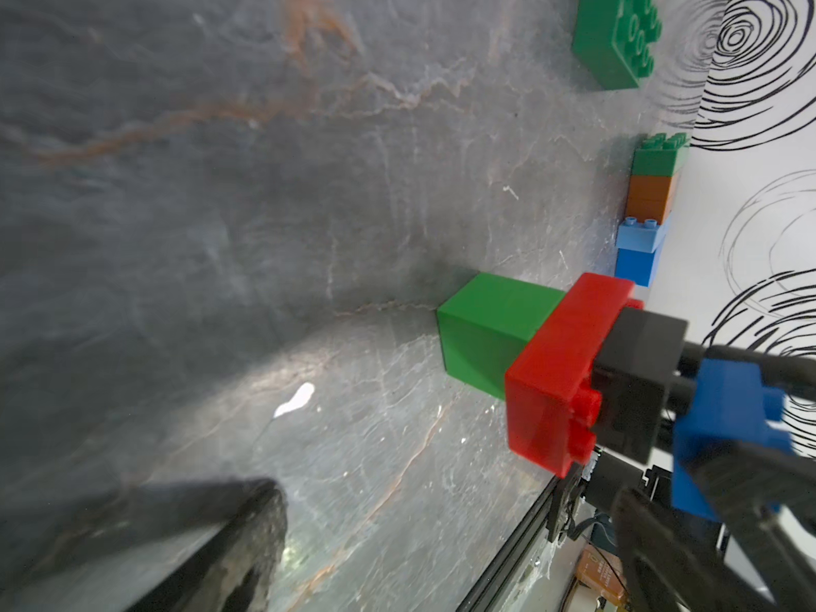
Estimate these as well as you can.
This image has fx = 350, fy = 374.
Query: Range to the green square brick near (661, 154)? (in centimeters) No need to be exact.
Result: Roughly 29 cm
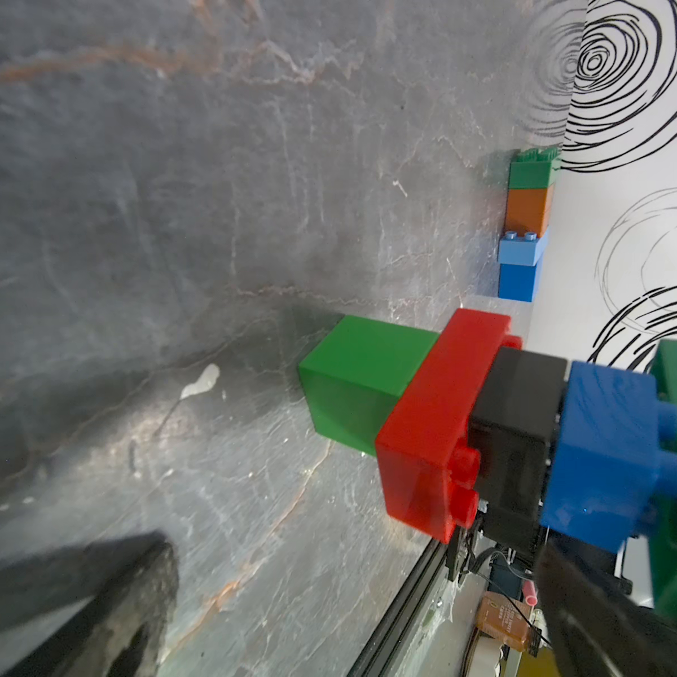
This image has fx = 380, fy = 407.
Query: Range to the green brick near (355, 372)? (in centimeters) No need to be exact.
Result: Roughly 12 cm
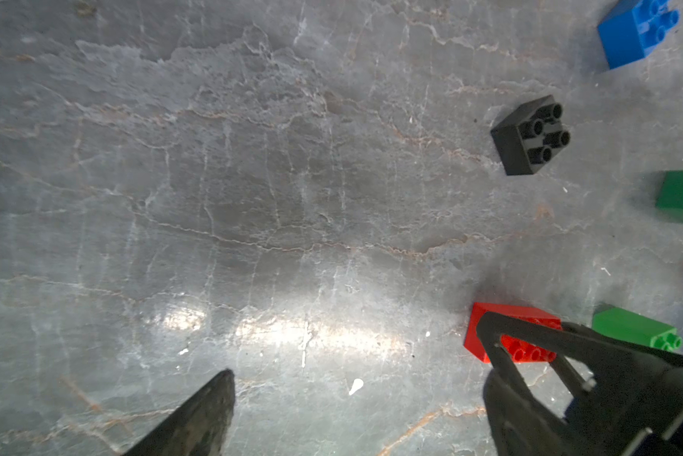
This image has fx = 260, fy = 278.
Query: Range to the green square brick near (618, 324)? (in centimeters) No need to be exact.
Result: Roughly 21 cm
